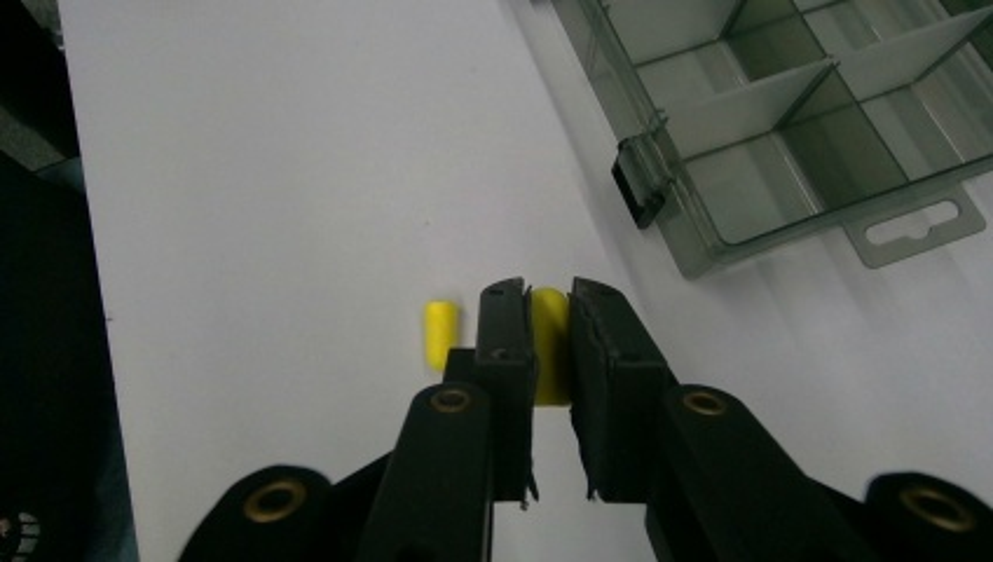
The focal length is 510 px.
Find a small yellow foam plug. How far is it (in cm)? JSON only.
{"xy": [439, 310], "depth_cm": 18.2}
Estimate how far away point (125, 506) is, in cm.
21.0
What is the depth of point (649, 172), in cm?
17.0
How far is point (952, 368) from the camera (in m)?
0.182
